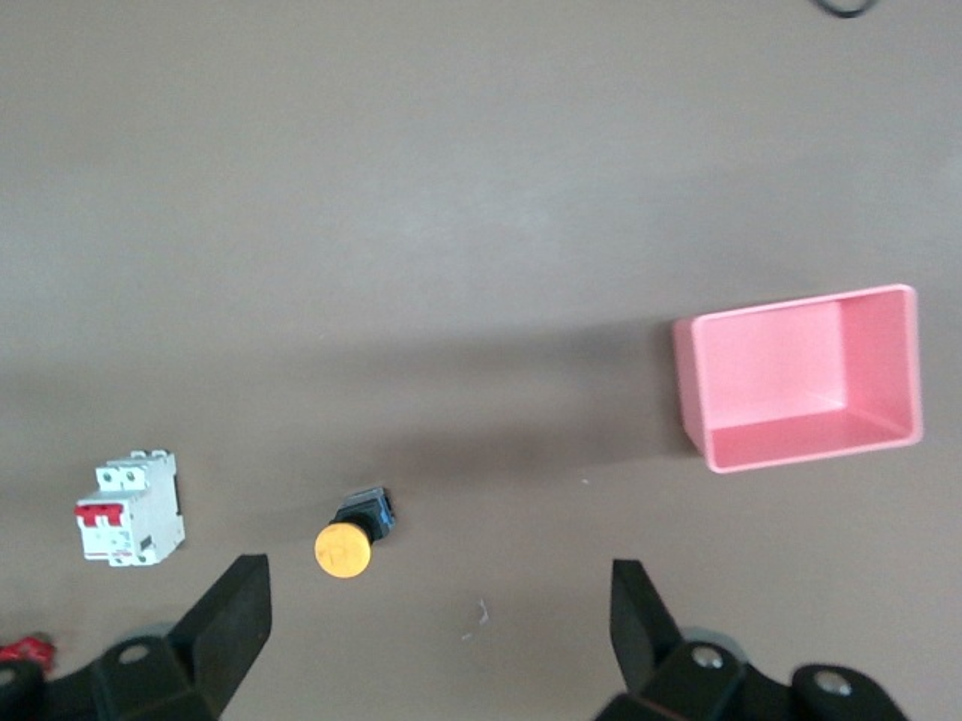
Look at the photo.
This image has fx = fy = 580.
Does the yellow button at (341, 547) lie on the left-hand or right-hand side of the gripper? Hmm, left.
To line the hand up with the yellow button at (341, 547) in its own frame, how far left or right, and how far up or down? Move 8.4 centimetres left and 9.2 centimetres down.
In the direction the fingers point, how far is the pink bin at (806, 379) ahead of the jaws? 29.2 centimetres or so.
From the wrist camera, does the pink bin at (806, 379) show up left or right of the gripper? Right, that's it.
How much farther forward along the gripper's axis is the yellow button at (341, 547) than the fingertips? 22.2 centimetres more.
